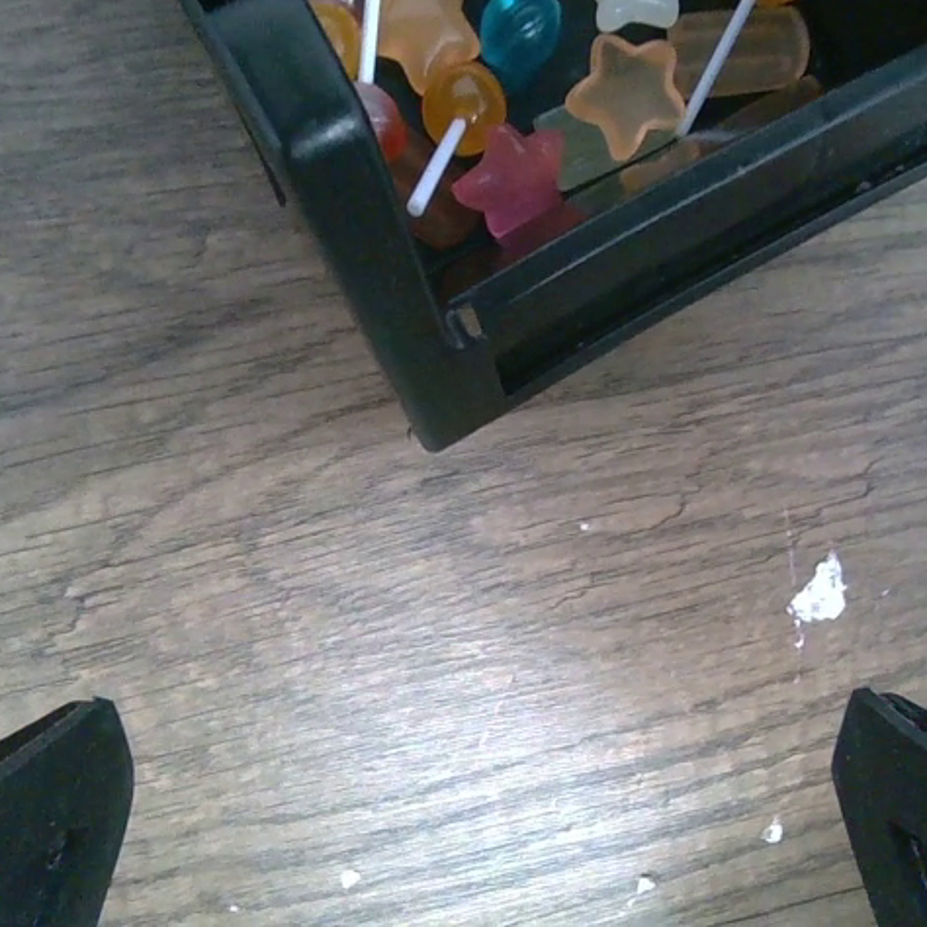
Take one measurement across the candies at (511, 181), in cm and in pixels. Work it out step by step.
True size ≈ 2.0 cm
Edges: (482, 212), (560, 133)
Size in the image = √((560 - 482)² + (212 - 133)²) = 111 px
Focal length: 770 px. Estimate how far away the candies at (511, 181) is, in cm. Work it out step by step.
Distance = focal length × true size / size in the image = 770 × 2.0 / 111 = 13.9 cm
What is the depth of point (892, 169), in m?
0.130
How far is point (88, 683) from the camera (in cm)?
15.0
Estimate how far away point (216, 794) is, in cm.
15.8
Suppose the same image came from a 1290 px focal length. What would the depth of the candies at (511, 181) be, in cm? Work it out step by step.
Distance = focal length × true size / size in the image = 1290 × 2.0 / 111 = 23.2 cm
